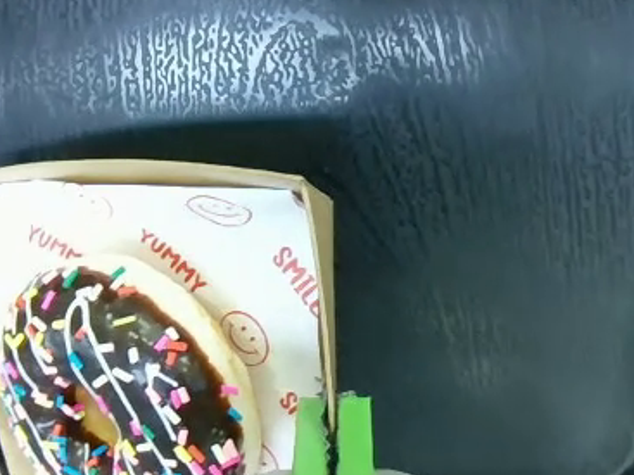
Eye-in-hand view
How far from the camera would you say the spot at (603, 75) is (centimetres)? Leave out the unit.
18
How far from the camera would you say the spot at (439, 444) is (centimetres)? Leave out the unit.
23
How far from the camera would you say the spot at (569, 116) is (centimetres)? Leave out the unit.
19
How far from the camera would you say the spot at (156, 137) is (centimetres)? Leave out the unit.
20
How far from the camera would you say the spot at (285, 266) is (centimetres)? Leave out the unit.
16
